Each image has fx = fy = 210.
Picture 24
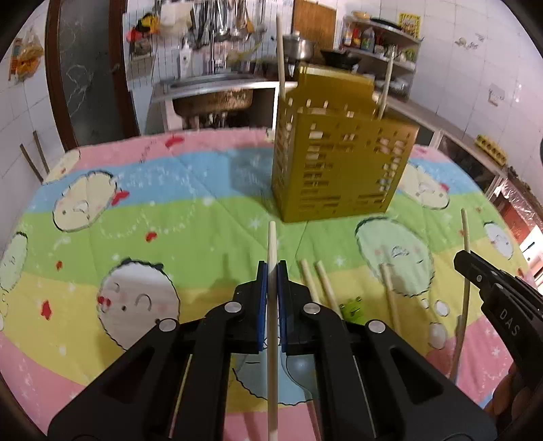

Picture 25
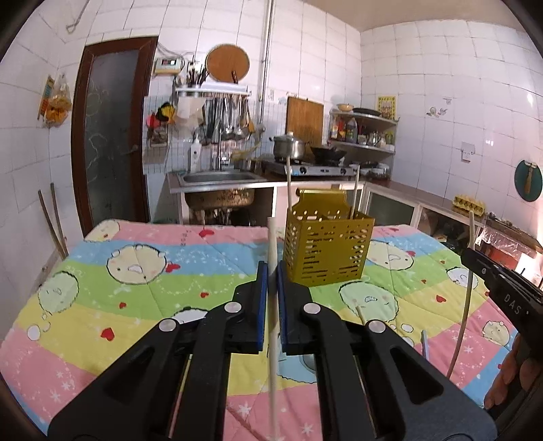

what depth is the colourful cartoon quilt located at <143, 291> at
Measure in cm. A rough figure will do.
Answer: It's 29 cm away.
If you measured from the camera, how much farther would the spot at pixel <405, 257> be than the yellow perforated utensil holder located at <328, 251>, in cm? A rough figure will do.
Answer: About 10 cm.
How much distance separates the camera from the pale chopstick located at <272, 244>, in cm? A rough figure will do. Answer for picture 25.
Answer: Depth: 13 cm.
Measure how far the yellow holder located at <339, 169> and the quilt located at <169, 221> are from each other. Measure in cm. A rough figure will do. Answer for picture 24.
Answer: My estimate is 20 cm.
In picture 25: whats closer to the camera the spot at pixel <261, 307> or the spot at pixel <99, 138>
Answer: Closer: the spot at pixel <261, 307>
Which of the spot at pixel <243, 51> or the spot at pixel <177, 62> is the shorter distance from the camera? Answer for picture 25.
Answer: It's the spot at pixel <177, 62>.
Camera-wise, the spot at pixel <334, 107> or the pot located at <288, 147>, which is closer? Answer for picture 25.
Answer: The pot located at <288, 147> is closer to the camera.
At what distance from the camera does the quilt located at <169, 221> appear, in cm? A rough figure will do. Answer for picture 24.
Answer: It's roughly 22 cm from the lens.
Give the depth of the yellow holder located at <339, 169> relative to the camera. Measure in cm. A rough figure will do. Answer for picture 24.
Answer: The camera is 20 cm from the yellow holder located at <339, 169>.
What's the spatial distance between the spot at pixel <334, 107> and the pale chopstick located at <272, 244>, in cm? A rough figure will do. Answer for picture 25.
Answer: About 230 cm.
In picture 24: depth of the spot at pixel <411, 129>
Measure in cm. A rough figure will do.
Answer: Depth: 18 cm.
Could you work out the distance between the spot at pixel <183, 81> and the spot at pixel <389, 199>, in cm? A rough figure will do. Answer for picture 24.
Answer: Around 121 cm.
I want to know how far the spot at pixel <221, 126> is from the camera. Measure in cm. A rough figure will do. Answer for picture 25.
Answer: That's 143 cm.
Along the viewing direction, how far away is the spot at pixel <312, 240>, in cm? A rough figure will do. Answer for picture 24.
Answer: Estimated at 22 cm.
